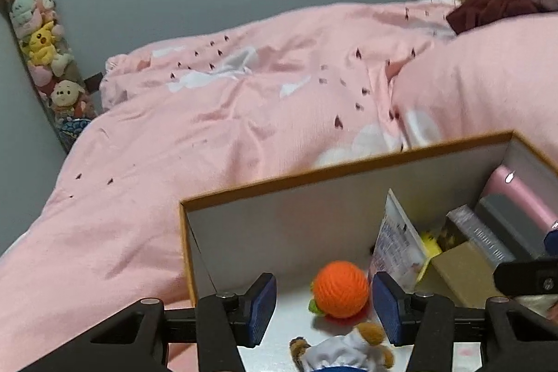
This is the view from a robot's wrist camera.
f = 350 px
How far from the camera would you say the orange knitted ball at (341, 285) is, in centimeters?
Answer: approx. 24.1cm
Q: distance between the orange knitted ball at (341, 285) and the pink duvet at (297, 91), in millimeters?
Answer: approx. 233mm
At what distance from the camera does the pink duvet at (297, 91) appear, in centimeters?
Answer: approx. 37.8cm
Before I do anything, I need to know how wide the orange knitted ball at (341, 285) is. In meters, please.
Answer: approx. 0.042m
